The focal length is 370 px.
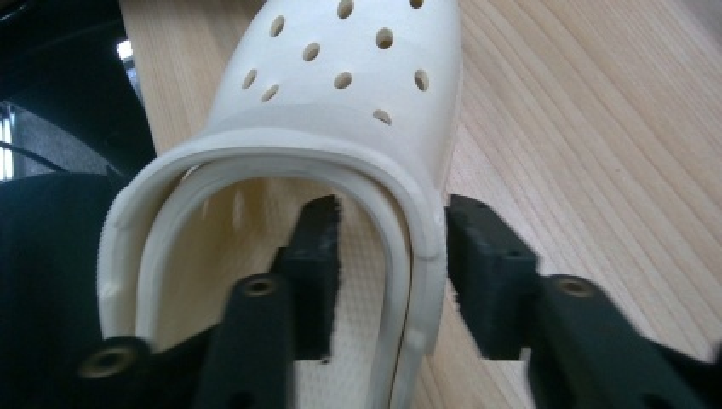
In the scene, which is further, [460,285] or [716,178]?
[716,178]

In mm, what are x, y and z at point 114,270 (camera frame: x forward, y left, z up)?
(96, 64, -17)

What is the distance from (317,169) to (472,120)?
136mm

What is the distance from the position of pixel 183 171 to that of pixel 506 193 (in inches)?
5.62

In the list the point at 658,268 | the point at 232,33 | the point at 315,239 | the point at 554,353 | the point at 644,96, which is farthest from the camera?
the point at 232,33

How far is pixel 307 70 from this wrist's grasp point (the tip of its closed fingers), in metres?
0.059

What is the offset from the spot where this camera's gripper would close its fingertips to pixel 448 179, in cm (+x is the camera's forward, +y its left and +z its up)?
(6.8, -3.4, 1.8)

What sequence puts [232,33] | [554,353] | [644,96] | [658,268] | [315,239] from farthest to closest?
[232,33] > [644,96] > [658,268] > [315,239] > [554,353]

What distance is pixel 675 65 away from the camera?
0.599 ft

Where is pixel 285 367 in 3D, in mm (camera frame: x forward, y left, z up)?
(52, 11, -23)

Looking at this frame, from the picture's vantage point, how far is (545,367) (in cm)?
6.4

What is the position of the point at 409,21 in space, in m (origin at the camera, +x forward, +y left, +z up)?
(0.130, -0.017, 0.065)

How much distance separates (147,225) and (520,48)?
0.195 metres

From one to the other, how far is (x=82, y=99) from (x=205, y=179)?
0.325 meters

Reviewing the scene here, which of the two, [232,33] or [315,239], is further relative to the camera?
[232,33]

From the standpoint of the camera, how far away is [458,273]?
0.285ft

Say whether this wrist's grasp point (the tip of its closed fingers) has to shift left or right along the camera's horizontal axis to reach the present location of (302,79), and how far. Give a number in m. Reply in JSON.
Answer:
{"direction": "left", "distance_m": 0.028}

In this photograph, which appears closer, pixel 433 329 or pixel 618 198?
pixel 433 329

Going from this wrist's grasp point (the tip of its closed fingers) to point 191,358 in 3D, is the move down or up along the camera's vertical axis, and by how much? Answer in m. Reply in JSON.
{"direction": "down", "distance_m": 0.020}

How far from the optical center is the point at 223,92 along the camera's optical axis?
13.6cm

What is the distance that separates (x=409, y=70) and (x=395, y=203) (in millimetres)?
64

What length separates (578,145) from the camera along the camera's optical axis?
6.97 inches

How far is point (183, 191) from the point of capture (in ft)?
0.287

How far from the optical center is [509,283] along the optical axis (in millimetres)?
71

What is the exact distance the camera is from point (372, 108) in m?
0.110

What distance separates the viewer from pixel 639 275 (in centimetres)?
15.7

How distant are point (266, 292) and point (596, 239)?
0.155 m
